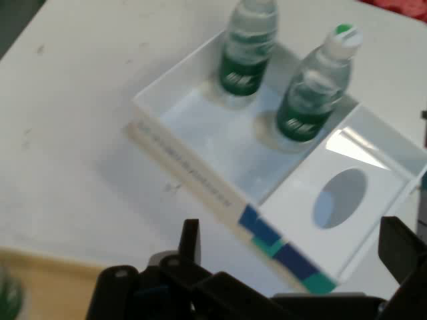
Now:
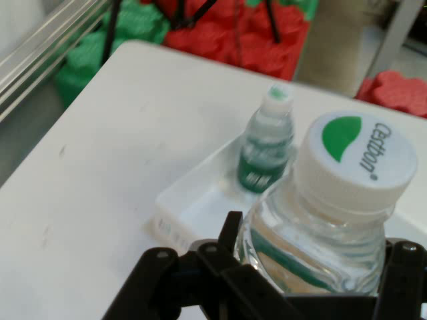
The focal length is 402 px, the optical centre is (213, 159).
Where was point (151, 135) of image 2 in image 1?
[130, 33]
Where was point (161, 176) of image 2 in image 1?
[141, 77]
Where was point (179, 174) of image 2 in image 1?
[160, 75]
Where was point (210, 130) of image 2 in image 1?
[192, 29]
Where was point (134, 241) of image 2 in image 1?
[115, 142]
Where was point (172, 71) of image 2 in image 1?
out of view
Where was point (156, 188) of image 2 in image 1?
[136, 90]
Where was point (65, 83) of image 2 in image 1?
out of view
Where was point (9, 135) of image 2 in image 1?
out of view
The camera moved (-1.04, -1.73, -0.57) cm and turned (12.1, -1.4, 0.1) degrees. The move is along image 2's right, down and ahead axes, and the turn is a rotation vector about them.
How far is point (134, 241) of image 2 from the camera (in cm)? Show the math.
In image 1: (115, 142)
Lens distortion: small
Corrected for the turn = (115, 142) rotated by (-12.1, 1.4, -0.1) degrees = (124, 228)
Disparity in y = 228 - 241 = -13 px
Pixels from centre = 228 - 159 = 69 px
Depth = (focal length * move down - pixels from centre * move ahead) / disparity = (402 * (-1.73) - 69 * (-0.57)) / (-13) = (-695.46 - (-39.33)) / (-13) = -656.13 / (-13) = 50.5 cm
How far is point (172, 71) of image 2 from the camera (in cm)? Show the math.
In image 1: out of view, so can't triangulate
Estimated depth ≈ 74.0 cm
